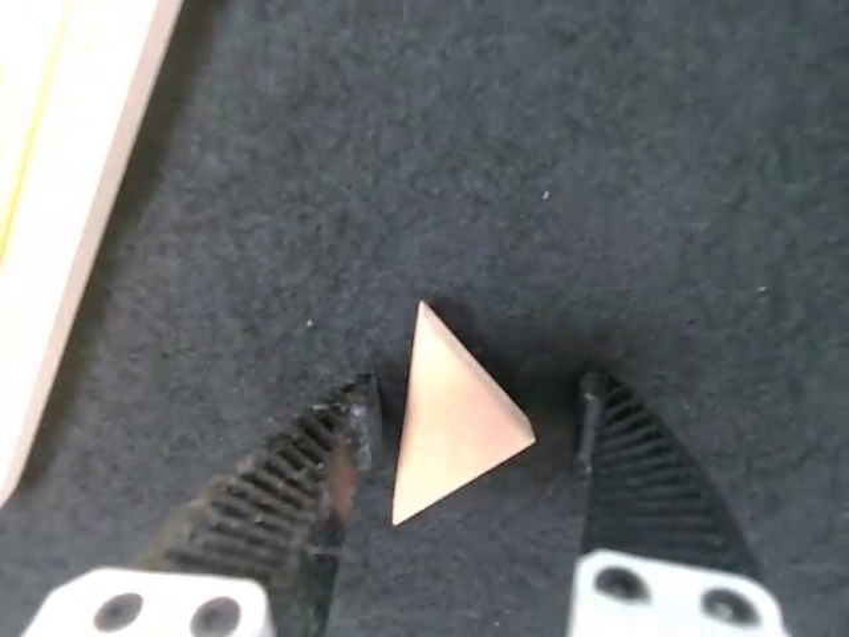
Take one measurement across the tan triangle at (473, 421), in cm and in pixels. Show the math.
True span ≈ 2.3 cm
Edge pixels: (407, 413), (530, 429)
Span in the image = √((530 - 407)² + (429 - 413)²) = 124 px
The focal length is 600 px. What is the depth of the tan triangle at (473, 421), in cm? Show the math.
Distance = focal length × true span / span in the image = 600 × 2.3 / 124 = 11.1 cm
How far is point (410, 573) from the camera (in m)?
0.141
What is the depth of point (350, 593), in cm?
14.4
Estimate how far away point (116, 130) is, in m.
0.091
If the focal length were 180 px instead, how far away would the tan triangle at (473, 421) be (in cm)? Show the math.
Distance = focal length × true span / span in the image = 180 × 2.3 / 124 = 3.3 cm
